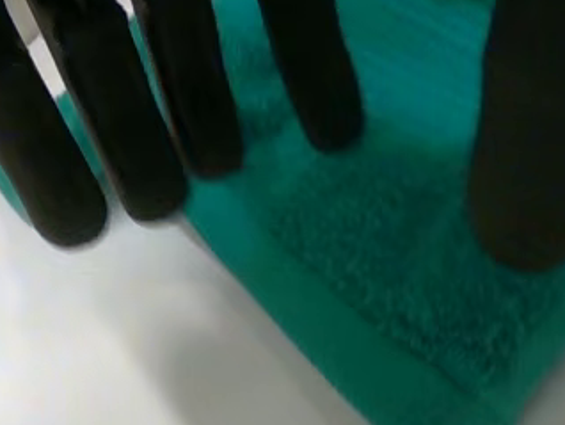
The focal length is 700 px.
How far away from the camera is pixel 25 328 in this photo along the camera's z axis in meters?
0.26

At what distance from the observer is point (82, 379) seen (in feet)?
0.70

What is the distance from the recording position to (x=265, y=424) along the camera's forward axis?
158 mm

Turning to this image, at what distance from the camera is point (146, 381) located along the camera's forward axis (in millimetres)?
195

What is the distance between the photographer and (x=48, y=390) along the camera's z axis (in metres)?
0.22
